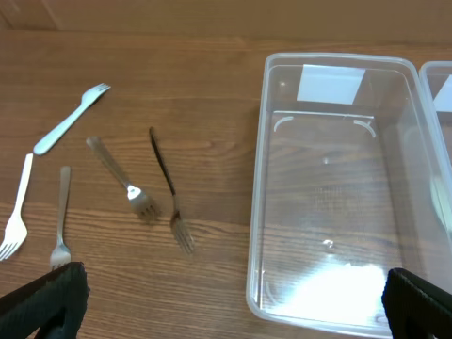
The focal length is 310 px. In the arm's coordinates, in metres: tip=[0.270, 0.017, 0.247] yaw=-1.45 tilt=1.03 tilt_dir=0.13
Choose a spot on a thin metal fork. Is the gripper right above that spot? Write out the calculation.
Thin metal fork: at (61, 253)
Spot straight below the gripper: (241, 338)
Offset right in the image ≈ -0.214 m
Offset up in the image ≈ 0.088 m
Image right, in the arm's axes = (cos(yaw), sin(yaw)) = (cos(-1.45), sin(-1.45)) = (0.121, -0.993)
Image up, in the arm's axes = (-sin(yaw), cos(yaw)) = (0.993, 0.121)
Move = offset right · image right + offset up · image up = -0.214 · (0.121, -0.993) + 0.088 · (0.993, 0.121) = (0.061, 0.223) m
Goal = tip + move = (0.270, 0.017) + (0.061, 0.223) = (0.331, 0.240) m
Length of the move = √(0.061² + 0.223²) = 0.231 m
Lined up (within 0.02 m)? 0.231 ≥ 0.02, so no
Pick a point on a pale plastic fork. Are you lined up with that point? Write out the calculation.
Pale plastic fork: at (15, 232)
Spot straight below the gripper: (241, 338)
Offset right in the image ≈ -0.280 m
Offset up in the image ≈ 0.115 m
Image right, in the arm's axes = (cos(yaw), sin(yaw)) = (cos(-1.45), sin(-1.45)) = (0.121, -0.993)
Image up, in the arm's axes = (-sin(yaw), cos(yaw)) = (0.993, 0.121)
Move = offset right · image right + offset up · image up = -0.280 · (0.121, -0.993) + 0.115 · (0.993, 0.121) = (0.080, 0.292) m
Goal = tip + move = (0.270, 0.017) + (0.080, 0.292) = (0.350, 0.309) m
Length of the move = √(0.080² + 0.292²) = 0.303 m
Lined up (within 0.02 m)? 0.303 ≥ 0.02, so no
